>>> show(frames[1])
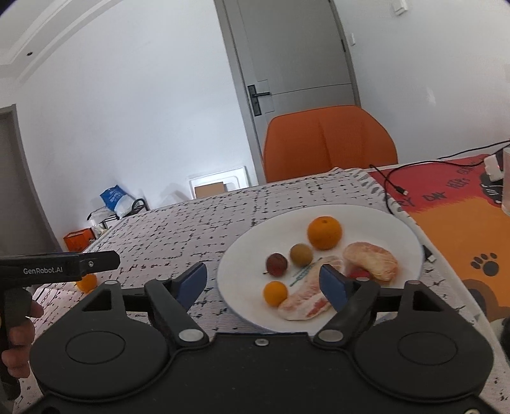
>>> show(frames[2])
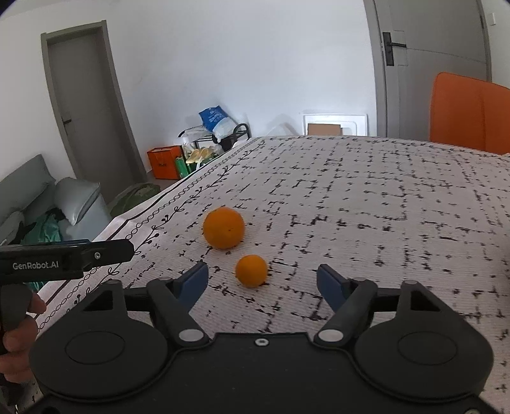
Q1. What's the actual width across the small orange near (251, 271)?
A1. It's about 2.5 centimetres across.

